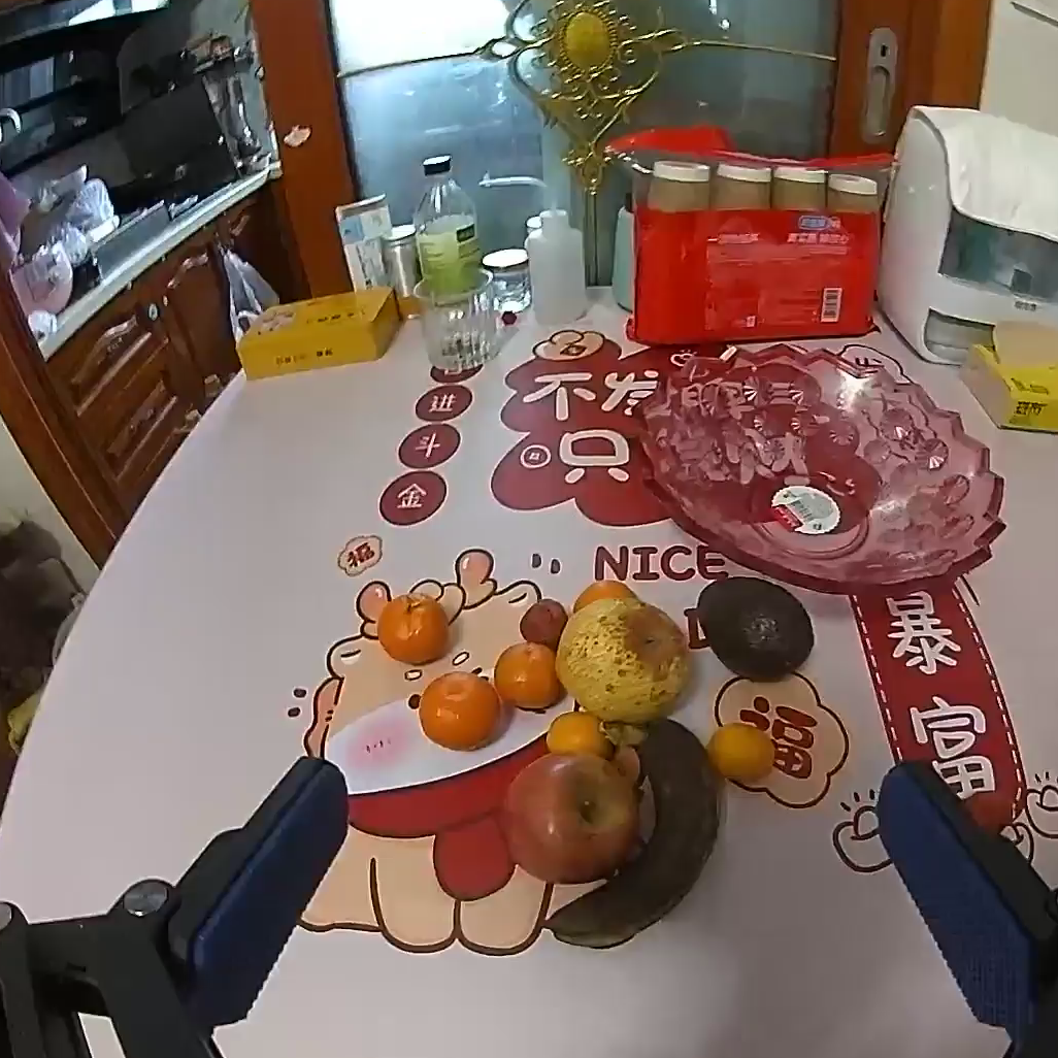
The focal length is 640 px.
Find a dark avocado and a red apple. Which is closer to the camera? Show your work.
Dark avocado: pixel (761, 632), depth ≈ 35.0 cm
Red apple: pixel (571, 809), depth ≈ 27.7 cm
Depths: 27.7 < 35.0
Answer: red apple
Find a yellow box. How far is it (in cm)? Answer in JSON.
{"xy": [337, 330], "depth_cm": 61.7}
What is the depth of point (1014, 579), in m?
0.428
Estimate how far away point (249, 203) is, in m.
1.577
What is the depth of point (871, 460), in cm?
49.3
